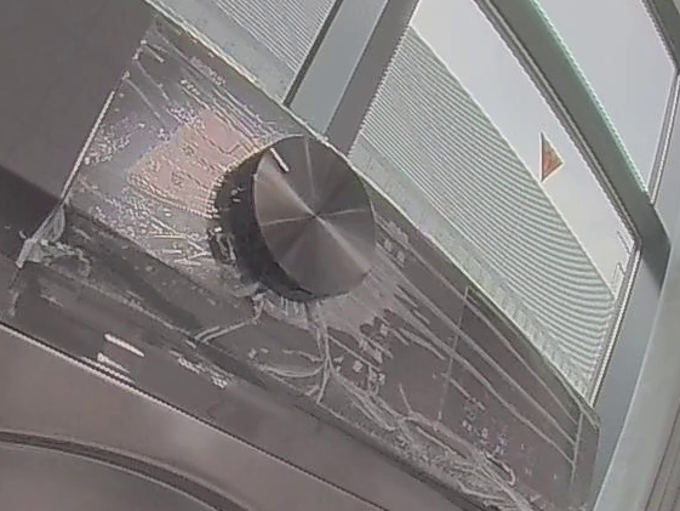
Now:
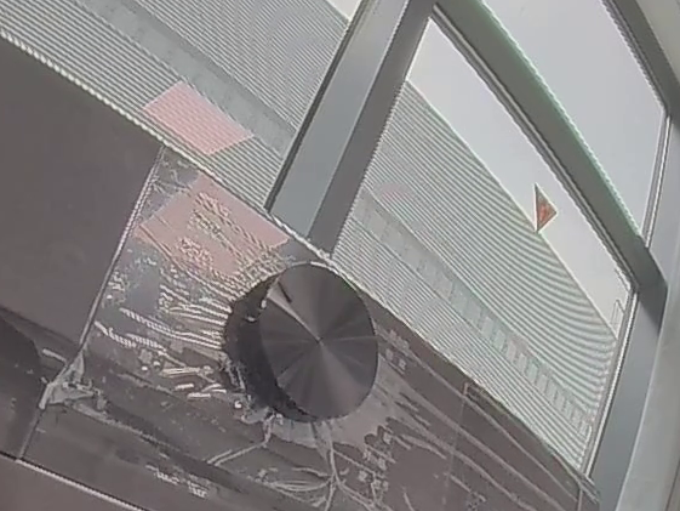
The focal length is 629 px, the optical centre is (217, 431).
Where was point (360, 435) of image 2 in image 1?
[356, 323]
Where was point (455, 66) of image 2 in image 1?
[462, 8]
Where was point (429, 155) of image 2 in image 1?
[431, 103]
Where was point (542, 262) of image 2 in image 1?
[543, 216]
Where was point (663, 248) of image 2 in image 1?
[668, 206]
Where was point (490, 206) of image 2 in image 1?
[492, 157]
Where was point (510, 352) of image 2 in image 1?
[510, 302]
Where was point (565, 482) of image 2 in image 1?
[564, 402]
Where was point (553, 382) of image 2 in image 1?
[551, 335]
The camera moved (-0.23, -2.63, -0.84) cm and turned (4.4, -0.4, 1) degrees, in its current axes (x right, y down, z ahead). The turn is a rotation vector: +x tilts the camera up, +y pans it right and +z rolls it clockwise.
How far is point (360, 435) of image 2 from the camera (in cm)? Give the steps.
In image 1: (356, 323)
Lens distortion: small
Without the rotation = (356, 323) rotated by (-4.4, 0.4, -1) degrees = (358, 370)
Shift in y = 370 − 435 = -65 px
Pixels from centre = 370 − 431 = -61 px
Depth = (focal length × move down − pixels from centre × move ahead) / shift = (629 × (-2.63) − (-61) × (-0.84)) / (-65) = (-1654.27 − 51.24) / (-65) = -1705.51 / (-65) = 26.2 cm
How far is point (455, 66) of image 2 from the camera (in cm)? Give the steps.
In image 1: (462, 8)
Lens distortion: too large to triangulate
Estimated depth ≈ 133.3 cm
